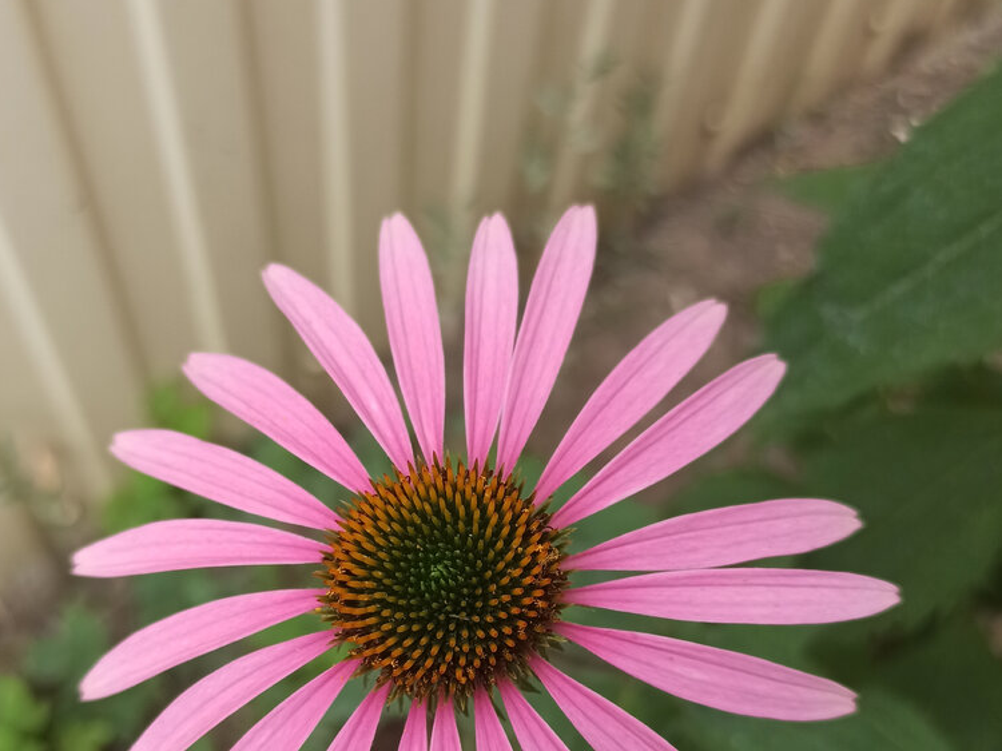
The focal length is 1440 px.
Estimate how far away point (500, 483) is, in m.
0.187
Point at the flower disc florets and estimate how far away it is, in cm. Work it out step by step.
Location: (444, 580)
Edges: (325, 610), (563, 552)
Apparent size = √((563 − 325)² + (610 − 552)²) = 245 px
True size ≈ 3.1 cm
Distance from the camera = focal length × true size / apparent size = 1440 × 3.1 / 245 = 18.2 cm
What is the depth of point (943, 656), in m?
0.240
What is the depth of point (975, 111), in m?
0.171
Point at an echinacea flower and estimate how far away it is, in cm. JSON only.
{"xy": [466, 612], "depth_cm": 18.3}
